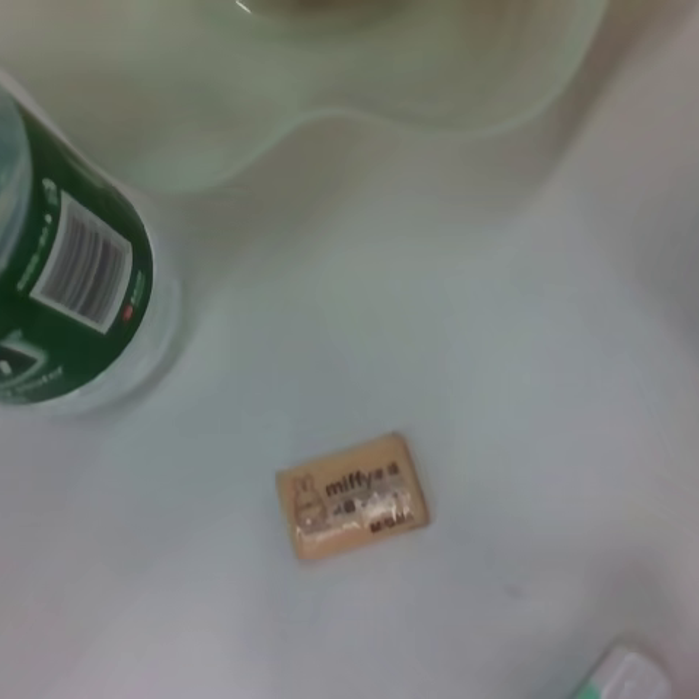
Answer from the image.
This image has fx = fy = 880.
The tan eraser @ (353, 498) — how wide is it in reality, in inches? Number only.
0.8
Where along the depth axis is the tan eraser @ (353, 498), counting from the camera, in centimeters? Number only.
20.2
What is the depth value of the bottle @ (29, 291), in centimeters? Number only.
15.8
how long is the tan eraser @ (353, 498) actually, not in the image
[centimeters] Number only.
3.1
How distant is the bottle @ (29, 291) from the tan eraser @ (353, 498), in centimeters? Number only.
8.5
